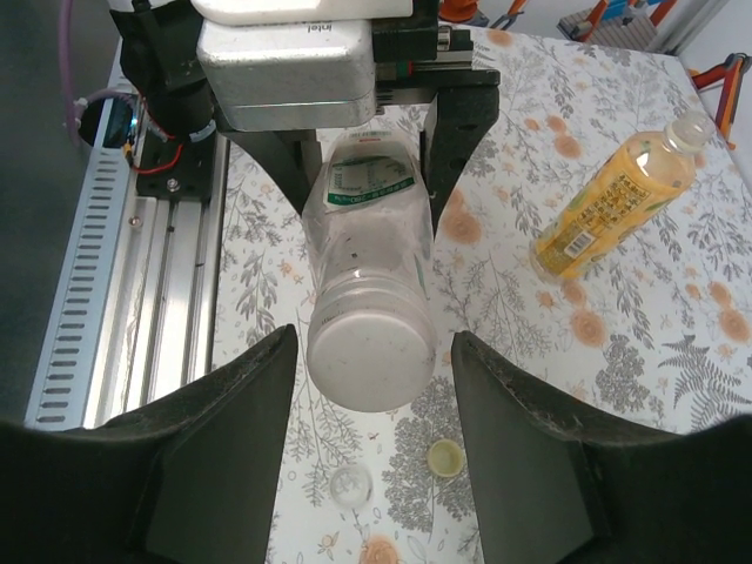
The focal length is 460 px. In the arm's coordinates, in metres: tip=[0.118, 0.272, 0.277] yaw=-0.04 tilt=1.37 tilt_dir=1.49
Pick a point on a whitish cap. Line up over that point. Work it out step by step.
Whitish cap: at (350, 483)
Where the gripper would land: (372, 339)
Error right in the image ≈ 0.037 m (measured in the arm's xy plane; from this camera angle, the point appears left of the landing spot)
Error up in the image ≈ -0.020 m
Image right, in the arm's axes = (cos(yaw), sin(yaw)) = (cos(-0.04), sin(-0.04)) = (0.999, -0.040)
Image up, in the arm's axes = (-sin(yaw), cos(yaw)) = (0.040, 0.999)
Move = error right × image right + error up × image up = 0.037 × (0.999, -0.040) + (-0.020) × (0.040, 0.999) = (0.036, -0.021) m
Goal = tip + move = (0.118, 0.272) + (0.036, -0.021) = (0.154, 0.251) m
Length of the move = √(0.036² + (-0.021)²) = 0.042 m
Lined up to begin with (within 0.02 m)? 0.042 ≥ 0.02, so no
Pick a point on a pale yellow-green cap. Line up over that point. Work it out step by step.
Pale yellow-green cap: at (444, 457)
Where the gripper would land: (372, 339)
Error right in the image ≈ 0.118 m
Error up in the image ≈ 0.003 m
Image right, in the arm's axes = (cos(yaw), sin(yaw)) = (cos(-0.04), sin(-0.04)) = (0.999, -0.040)
Image up, in the arm's axes = (-sin(yaw), cos(yaw)) = (0.040, 0.999)
Move = error right × image right + error up × image up = 0.118 × (0.999, -0.040) + 0.003 × (0.040, 0.999) = (0.118, -0.002) m
Goal = tip + move = (0.118, 0.272) + (0.118, -0.002) = (0.236, 0.270) m
Length of the move = √(0.118² + (-0.002)²) = 0.118 m
Lined up to begin with (within 0.02 m)? 0.118 ≥ 0.02, so no
